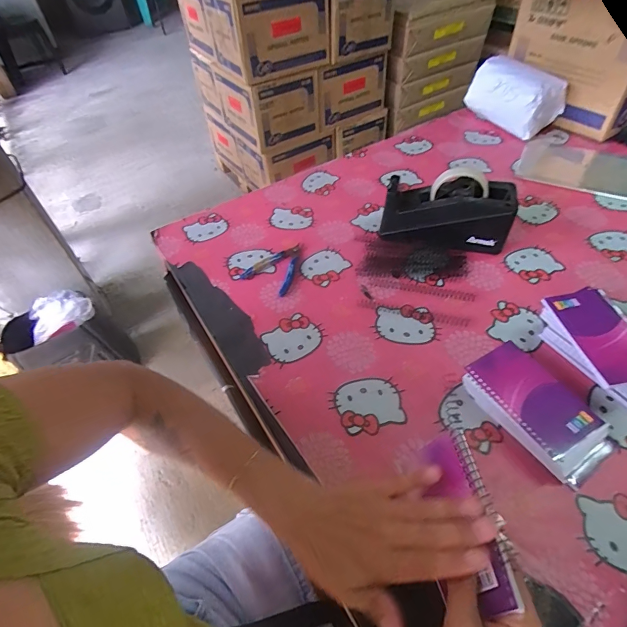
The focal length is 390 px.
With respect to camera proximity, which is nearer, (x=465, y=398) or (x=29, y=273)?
(x=465, y=398)

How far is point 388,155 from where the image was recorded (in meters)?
0.888

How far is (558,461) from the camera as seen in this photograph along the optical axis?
1.298ft

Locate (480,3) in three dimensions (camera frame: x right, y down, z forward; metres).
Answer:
(0.934, -1.734, 2.158)

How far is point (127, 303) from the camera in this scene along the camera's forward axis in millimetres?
1952

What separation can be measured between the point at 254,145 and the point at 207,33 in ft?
1.952

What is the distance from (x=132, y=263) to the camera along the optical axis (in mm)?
2068

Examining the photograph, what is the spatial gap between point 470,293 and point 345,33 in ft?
5.997

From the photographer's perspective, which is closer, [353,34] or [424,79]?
[353,34]

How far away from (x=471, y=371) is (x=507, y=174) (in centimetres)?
54.8

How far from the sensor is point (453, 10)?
2075 millimetres

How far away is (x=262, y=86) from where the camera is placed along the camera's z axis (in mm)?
1738

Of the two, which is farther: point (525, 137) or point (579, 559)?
point (525, 137)

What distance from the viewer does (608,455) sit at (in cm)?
42.1

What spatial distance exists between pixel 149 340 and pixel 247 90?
1.240 m

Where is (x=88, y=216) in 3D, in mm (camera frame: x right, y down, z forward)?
(-1468, -633, 2513)

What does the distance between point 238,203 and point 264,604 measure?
2.184 feet

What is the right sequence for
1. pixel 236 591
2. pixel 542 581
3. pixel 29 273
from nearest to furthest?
1. pixel 542 581
2. pixel 236 591
3. pixel 29 273

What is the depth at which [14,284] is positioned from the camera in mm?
1330

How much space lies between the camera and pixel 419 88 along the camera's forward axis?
2.314 m

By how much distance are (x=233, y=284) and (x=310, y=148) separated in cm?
171.9

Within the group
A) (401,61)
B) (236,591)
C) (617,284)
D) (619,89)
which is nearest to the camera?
(236,591)

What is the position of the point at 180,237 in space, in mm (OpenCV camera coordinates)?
(-248, -142, 719)
